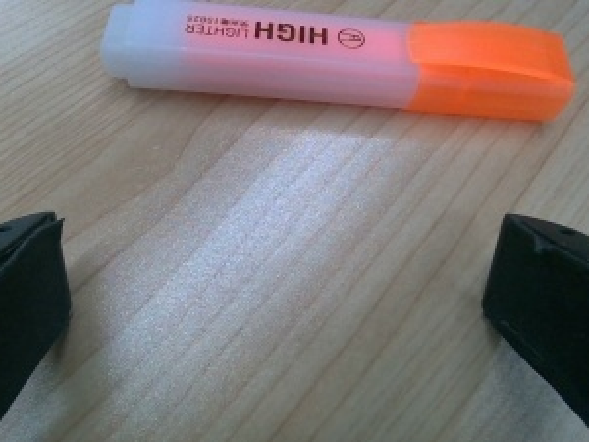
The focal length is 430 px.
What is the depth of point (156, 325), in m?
0.092
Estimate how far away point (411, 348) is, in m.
0.091
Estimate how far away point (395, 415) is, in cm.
8.6
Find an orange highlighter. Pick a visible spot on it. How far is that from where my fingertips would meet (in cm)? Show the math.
Where the fingertips would meet: pixel (288, 260), depth: about 11.2 cm
Orange highlighter: pixel (334, 59), depth: about 10.5 cm
Ahead = object depth - fingertip depth = 10.5 - 11.2 = -0.7 cm
Right of the fingertips: about 1.1 cm
Down from the fingertips: about -5.0 cm
Distance = sqrt(ahead^2 + right^2 + down^2) = sqrt((-0.7)^2 + 1.1^2 + (-5.0)^2) = 5.2 cm
